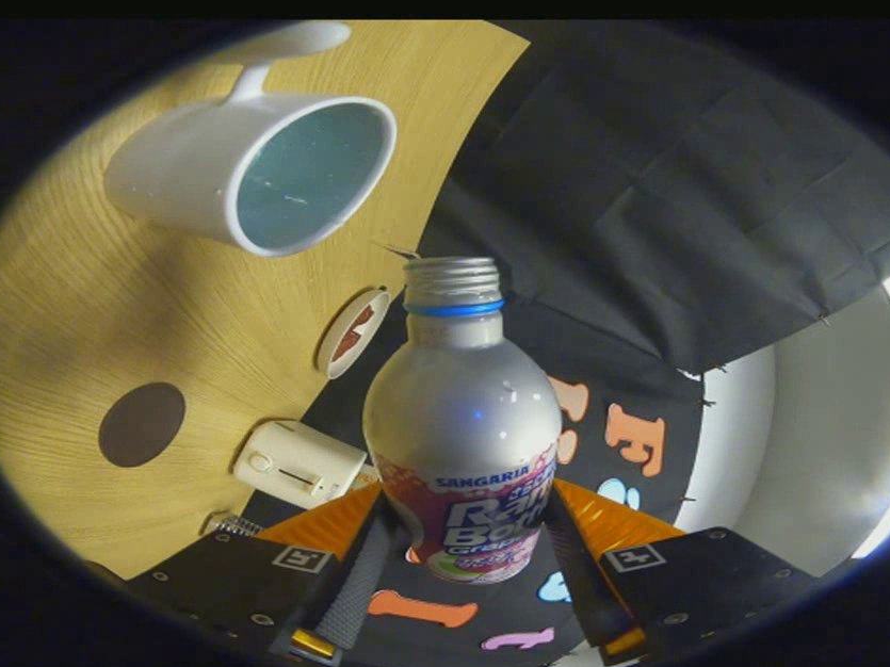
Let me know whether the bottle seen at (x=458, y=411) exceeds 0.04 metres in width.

Yes

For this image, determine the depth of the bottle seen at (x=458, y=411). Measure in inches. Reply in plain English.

The bottle seen at (x=458, y=411) is at a depth of 3.7 inches.

